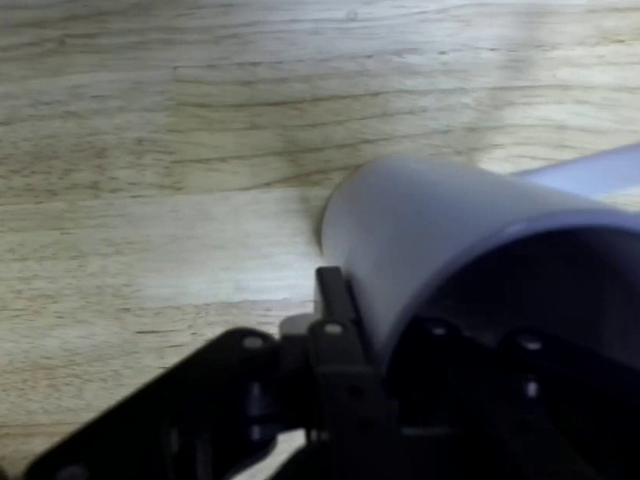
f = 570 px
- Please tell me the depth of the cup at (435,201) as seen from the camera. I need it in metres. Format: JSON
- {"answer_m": 0.150}
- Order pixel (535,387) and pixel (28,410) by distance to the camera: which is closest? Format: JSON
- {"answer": "pixel (535,387)"}
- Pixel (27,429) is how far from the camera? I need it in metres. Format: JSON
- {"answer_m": 0.257}
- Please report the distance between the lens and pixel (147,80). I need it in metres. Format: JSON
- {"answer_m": 0.217}
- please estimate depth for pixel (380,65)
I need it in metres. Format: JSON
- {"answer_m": 0.229}
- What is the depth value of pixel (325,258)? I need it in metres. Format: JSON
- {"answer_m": 0.227}
